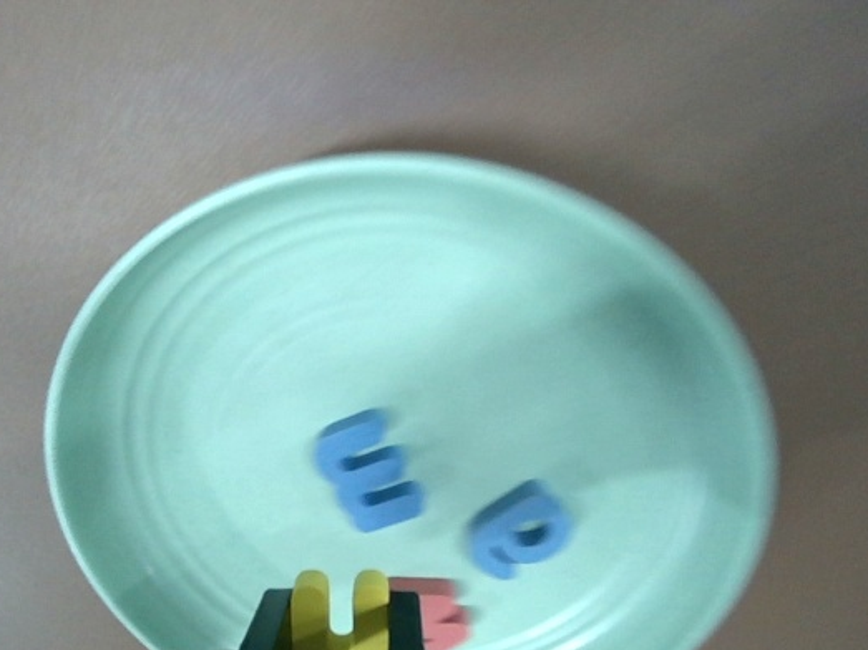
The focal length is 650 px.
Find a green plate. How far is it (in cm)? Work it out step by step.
Position in the image: (531, 339)
Edge pixels: (51, 384), (774, 456)
Apparent span = √((774 - 51)² + (456 - 384)²) = 727 px
Physical span ≈ 18.6 cm
Distance from the camera = focal length × physical span / apparent span = 650 × 18.6 / 727 = 16.6 cm
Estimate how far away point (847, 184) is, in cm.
15.4
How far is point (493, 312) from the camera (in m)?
0.173
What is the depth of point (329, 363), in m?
0.186
